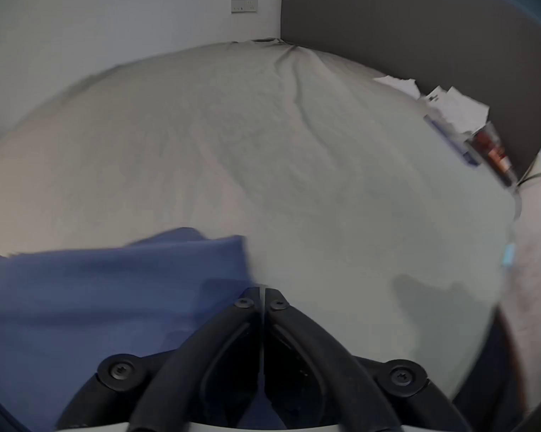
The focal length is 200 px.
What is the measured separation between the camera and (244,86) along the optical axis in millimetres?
348

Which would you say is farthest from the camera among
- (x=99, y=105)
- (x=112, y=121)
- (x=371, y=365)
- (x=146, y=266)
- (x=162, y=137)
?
(x=99, y=105)

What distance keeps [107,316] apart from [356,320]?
176mm

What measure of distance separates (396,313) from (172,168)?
24.4cm

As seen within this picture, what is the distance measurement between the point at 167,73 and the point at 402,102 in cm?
67.3

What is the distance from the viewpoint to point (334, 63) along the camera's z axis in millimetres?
571

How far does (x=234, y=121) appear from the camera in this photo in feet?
0.836

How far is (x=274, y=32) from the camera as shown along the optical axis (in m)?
0.973

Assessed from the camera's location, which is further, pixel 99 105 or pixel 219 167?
pixel 99 105

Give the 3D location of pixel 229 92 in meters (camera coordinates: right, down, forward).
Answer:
(-0.076, -0.231, 0.326)

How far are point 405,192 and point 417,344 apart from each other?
15.5 cm

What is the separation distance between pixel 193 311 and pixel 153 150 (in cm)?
19.6

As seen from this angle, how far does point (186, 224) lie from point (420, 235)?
21.2 centimetres

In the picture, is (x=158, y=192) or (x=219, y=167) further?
(x=219, y=167)

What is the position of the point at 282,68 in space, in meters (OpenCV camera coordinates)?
(0.035, -0.400, 0.453)

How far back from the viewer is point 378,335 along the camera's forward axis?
0.364ft

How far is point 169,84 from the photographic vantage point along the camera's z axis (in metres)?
0.379

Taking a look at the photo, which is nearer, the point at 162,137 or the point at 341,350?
the point at 341,350

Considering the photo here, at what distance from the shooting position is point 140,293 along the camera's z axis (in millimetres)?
117

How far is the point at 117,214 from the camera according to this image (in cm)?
15.5

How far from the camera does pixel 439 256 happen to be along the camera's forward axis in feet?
0.480

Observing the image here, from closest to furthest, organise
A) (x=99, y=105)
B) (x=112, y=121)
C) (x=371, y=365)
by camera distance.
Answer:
(x=371, y=365) → (x=112, y=121) → (x=99, y=105)

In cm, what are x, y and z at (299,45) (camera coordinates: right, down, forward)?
(17.3, -98.6, 88.8)
